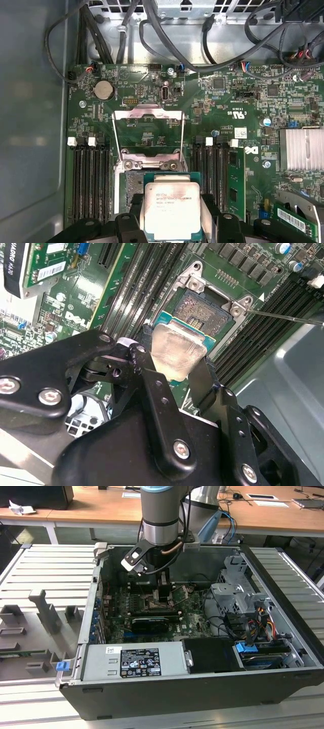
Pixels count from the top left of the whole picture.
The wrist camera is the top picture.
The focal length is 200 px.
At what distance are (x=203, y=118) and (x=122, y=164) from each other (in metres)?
0.10

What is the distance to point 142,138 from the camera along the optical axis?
0.21 metres

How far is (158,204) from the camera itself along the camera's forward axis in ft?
0.51

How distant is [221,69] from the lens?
217mm

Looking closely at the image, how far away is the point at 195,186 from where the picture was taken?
0.517 feet

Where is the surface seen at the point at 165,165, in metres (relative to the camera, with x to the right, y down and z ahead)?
(0.005, 0.042, 0.202)

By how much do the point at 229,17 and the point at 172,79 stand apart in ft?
0.34

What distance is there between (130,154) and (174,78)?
0.09m

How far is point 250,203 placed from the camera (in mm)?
206

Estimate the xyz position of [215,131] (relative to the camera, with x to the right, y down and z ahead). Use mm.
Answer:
(56, 8, 204)

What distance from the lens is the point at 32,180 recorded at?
16.2cm

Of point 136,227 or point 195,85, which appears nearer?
point 136,227

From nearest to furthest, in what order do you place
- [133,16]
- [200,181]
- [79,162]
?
[200,181] < [79,162] < [133,16]

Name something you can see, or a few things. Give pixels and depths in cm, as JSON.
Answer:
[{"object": "cpu cover", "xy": [147, 113], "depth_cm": 21.2}, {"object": "green motherboard", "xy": [228, 101], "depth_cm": 21.4}]

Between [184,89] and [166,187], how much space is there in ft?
0.35

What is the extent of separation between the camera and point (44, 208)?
177 mm

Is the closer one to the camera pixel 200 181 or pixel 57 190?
pixel 200 181

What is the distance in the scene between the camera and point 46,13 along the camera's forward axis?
7.09 inches
